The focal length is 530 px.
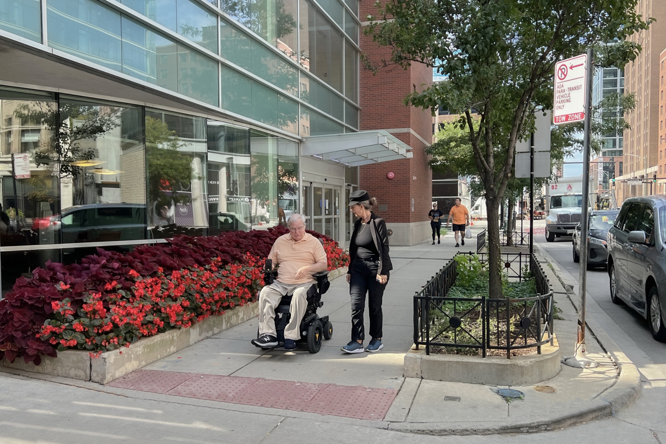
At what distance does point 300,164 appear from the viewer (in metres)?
15.2

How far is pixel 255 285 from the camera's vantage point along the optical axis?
25.8ft

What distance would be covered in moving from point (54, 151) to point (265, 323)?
4.83m

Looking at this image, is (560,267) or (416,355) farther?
(560,267)

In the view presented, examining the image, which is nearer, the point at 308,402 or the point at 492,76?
the point at 308,402

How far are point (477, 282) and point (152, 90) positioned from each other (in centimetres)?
623

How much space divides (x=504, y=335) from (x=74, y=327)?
4.26 meters

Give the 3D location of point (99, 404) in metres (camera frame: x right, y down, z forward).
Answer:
(-1.96, 1.53, 4.50)

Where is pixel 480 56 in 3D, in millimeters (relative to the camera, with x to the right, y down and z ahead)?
(1784, -2001, 6445)

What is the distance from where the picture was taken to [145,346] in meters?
5.50

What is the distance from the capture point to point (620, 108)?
21.6 m

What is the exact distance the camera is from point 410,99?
7.07m

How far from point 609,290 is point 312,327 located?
26.3 feet

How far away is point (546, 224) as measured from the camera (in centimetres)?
2870

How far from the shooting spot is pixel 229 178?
11633 millimetres

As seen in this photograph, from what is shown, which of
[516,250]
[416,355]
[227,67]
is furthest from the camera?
[516,250]

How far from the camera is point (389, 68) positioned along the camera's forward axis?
20.0m

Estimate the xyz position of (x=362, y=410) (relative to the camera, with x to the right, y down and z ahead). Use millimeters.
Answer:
(246, 1552, 4402)

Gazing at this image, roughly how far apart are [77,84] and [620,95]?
2042cm

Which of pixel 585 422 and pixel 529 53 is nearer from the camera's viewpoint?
pixel 585 422

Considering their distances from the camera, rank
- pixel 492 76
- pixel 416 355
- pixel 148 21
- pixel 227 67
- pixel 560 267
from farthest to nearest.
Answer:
1. pixel 560 267
2. pixel 227 67
3. pixel 148 21
4. pixel 492 76
5. pixel 416 355

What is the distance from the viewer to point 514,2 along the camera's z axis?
6.47 m

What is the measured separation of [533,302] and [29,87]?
25.1ft
